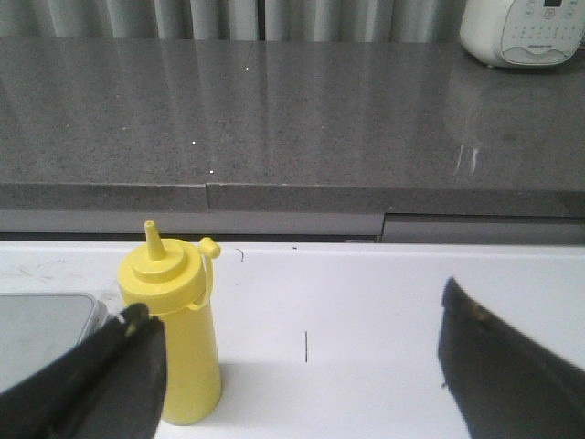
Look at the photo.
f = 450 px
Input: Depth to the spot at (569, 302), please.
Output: Approx. 51.3 cm
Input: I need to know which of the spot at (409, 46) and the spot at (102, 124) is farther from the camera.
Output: The spot at (409, 46)
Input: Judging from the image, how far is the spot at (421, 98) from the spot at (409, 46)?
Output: Approx. 32.3 cm
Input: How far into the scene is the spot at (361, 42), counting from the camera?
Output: Approx. 106.8 cm
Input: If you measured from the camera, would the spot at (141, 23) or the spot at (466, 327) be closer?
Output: The spot at (466, 327)
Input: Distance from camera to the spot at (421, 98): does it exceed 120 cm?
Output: No
